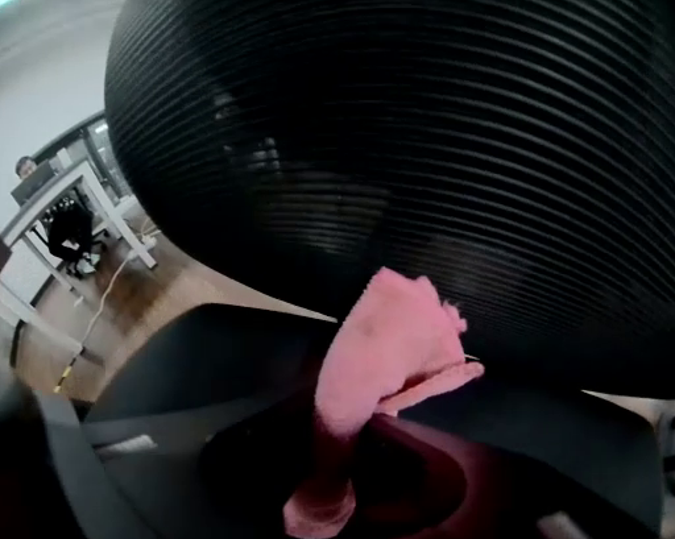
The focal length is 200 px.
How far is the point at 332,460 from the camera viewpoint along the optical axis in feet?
0.235

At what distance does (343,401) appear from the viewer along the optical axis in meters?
0.080

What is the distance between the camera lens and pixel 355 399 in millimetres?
80

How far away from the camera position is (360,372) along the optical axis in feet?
0.279

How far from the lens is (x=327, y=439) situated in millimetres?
74

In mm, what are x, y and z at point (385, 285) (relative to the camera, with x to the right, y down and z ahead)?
(24, 8, 99)

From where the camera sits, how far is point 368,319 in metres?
0.093

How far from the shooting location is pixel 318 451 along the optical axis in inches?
2.87

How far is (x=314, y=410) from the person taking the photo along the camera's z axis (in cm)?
8.2

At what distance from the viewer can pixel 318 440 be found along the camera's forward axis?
75mm
